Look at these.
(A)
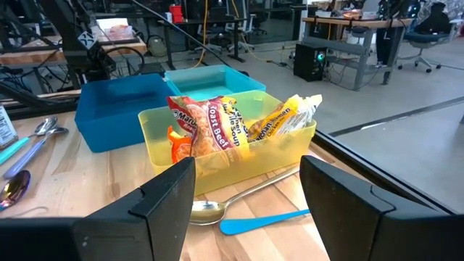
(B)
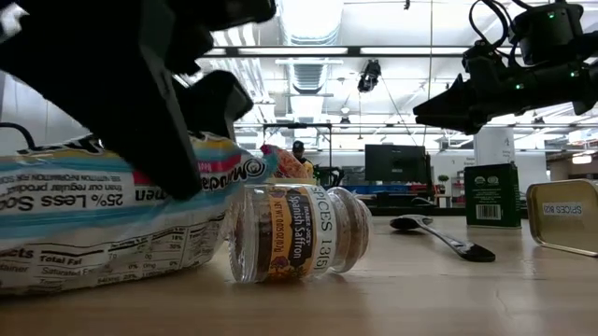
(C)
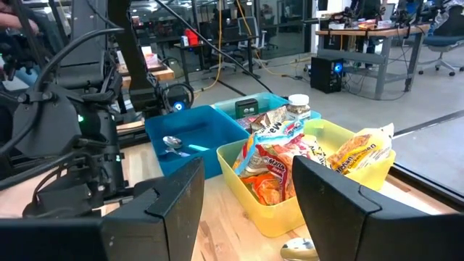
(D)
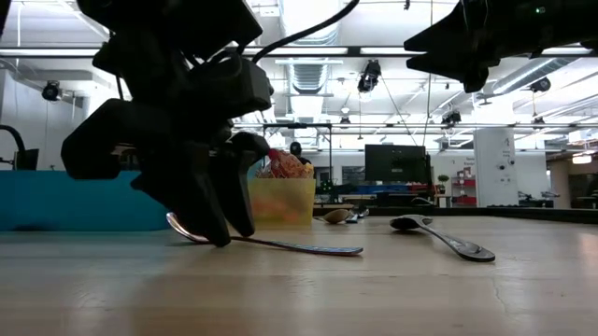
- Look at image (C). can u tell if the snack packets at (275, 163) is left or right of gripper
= right
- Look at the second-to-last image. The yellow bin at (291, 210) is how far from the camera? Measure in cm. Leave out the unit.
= 31.6
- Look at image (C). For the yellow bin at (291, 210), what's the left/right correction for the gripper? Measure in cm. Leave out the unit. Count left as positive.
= -7.1
